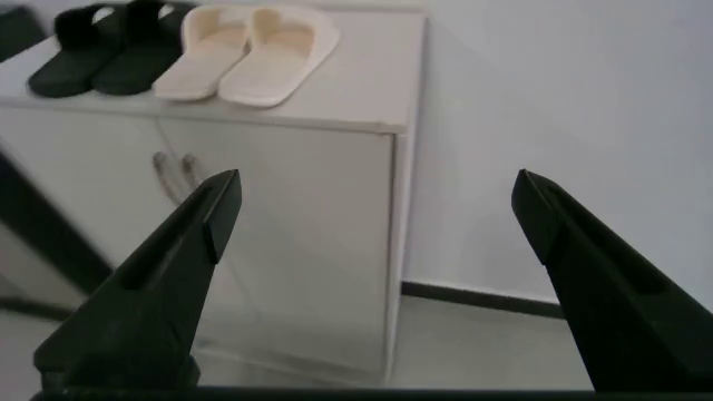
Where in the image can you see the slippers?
(247, 40)

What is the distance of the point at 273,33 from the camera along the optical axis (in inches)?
16.15
